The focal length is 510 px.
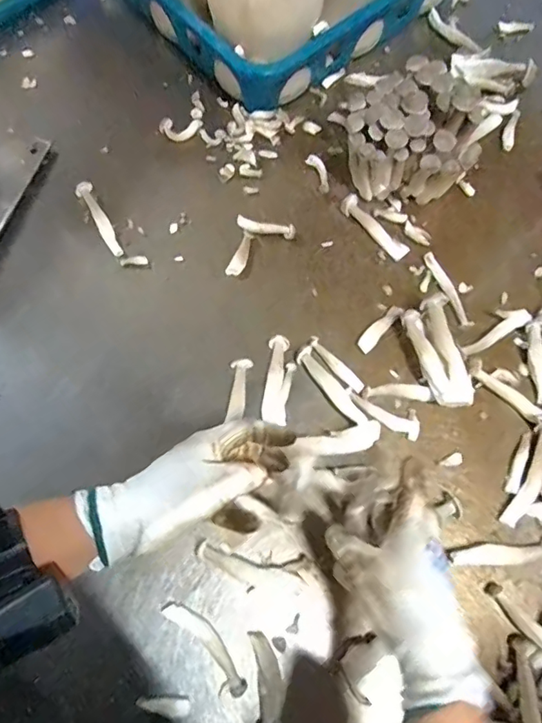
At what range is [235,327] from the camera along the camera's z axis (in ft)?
1.882

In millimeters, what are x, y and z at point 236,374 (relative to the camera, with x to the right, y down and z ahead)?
(-37, 14, 548)

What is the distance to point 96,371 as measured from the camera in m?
0.554

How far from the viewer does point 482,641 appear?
0.481m

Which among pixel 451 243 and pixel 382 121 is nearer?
pixel 382 121

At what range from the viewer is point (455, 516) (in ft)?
1.650

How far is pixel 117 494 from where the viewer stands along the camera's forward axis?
357 millimetres

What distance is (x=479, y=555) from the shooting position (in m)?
0.494

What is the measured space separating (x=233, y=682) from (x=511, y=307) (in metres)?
0.481

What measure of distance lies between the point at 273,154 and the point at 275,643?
0.568 metres

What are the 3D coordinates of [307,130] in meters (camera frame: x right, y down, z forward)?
(0.048, -0.307, 0.681)

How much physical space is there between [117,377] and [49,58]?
0.495 meters

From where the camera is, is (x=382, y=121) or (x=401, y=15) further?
(x=401, y=15)

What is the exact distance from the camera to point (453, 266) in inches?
24.02

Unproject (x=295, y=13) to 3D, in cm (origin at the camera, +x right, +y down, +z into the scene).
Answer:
(2.9, -40.8, 60.2)

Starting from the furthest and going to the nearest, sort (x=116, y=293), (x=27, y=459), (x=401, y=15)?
1. (x=401, y=15)
2. (x=116, y=293)
3. (x=27, y=459)

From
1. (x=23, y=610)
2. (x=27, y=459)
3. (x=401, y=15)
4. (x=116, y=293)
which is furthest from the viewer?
(x=401, y=15)

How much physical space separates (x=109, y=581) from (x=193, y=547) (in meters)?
0.080

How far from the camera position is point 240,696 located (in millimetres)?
449

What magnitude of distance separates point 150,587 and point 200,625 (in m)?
0.058

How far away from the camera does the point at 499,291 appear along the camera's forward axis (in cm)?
59.6

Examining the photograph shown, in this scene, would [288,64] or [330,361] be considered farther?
[288,64]

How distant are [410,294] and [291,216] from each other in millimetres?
173
